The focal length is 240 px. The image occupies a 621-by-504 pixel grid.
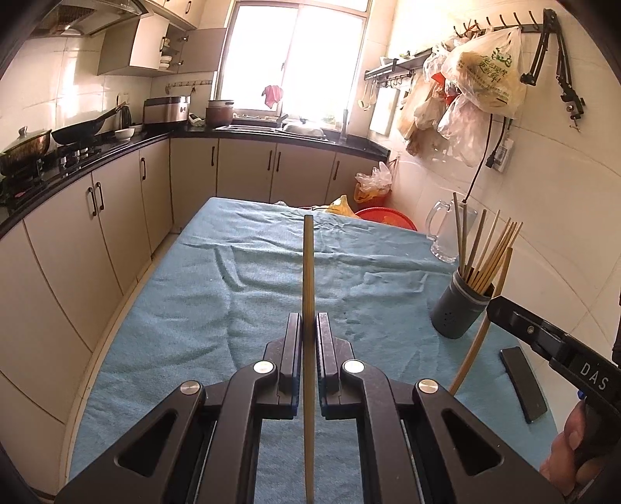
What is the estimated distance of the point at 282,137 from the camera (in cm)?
131.7

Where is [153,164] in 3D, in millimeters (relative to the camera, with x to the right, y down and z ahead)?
(-919, -559, 1116)

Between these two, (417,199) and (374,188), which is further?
(374,188)

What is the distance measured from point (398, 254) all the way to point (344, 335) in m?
0.288

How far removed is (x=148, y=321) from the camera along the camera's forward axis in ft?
0.821

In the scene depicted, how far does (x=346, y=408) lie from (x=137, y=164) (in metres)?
1.380

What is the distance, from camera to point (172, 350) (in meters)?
0.231

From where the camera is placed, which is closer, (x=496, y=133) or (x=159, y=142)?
(x=496, y=133)

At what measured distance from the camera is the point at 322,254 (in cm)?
46.1

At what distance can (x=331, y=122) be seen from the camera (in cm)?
178.4

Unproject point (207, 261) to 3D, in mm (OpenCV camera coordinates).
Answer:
(-170, 5, 374)

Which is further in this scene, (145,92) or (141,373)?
(145,92)

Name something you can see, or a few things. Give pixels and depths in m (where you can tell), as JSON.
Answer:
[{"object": "wooden chopstick", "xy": [307, 271]}, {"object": "blue cloth", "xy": [233, 295], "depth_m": 0.330}]

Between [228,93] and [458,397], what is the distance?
2294 millimetres

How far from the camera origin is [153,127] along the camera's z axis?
115.2 centimetres

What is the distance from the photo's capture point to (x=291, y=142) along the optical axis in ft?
4.390

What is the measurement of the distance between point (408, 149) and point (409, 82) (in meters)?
0.527

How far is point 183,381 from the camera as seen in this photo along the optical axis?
206mm
